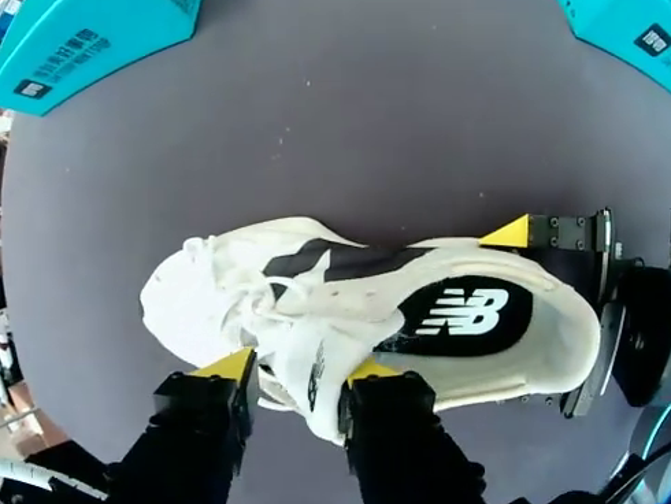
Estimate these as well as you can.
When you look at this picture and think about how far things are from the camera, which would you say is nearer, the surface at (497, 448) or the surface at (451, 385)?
the surface at (451, 385)

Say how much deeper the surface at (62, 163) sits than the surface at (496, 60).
~7.2 cm

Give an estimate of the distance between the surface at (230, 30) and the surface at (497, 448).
~48.6 cm

